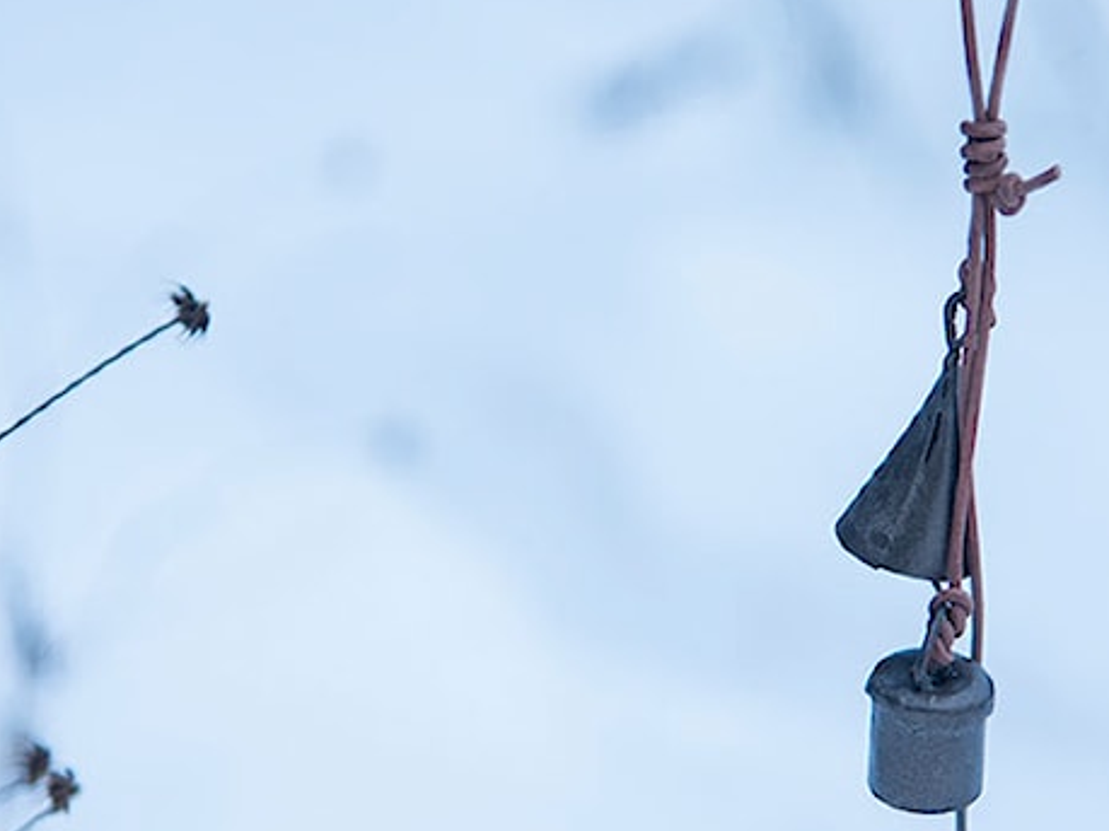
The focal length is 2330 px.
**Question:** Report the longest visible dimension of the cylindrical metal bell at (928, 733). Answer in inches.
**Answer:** 1.4

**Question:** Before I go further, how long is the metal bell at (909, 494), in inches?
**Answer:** 1.9

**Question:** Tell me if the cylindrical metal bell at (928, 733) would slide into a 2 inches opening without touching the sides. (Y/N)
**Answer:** Y

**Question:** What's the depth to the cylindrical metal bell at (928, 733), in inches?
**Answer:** 20.7

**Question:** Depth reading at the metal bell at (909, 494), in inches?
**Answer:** 20.2

